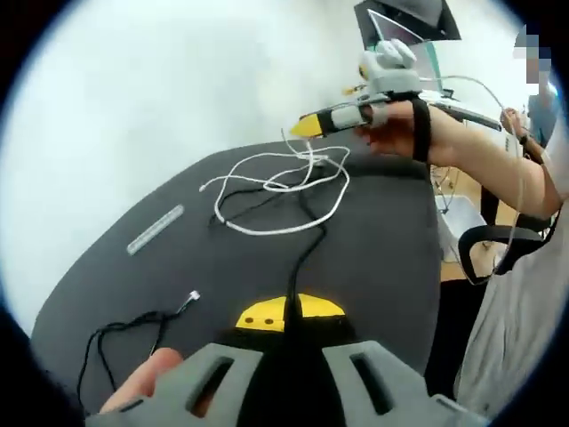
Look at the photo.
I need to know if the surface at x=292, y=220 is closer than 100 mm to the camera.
No
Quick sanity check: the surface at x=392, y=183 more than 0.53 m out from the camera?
No
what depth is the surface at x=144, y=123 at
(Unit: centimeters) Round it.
The z-distance from the camera to the surface at x=144, y=123 is 42 cm.
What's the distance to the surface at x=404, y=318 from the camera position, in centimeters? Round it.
The z-distance from the camera to the surface at x=404, y=318 is 9 cm.
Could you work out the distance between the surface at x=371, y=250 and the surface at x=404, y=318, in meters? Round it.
distance from the surface at x=371, y=250 to the surface at x=404, y=318 is roughly 0.06 m
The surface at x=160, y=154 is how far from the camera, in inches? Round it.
From where the picture was taken, the surface at x=160, y=154 is about 19 in away.
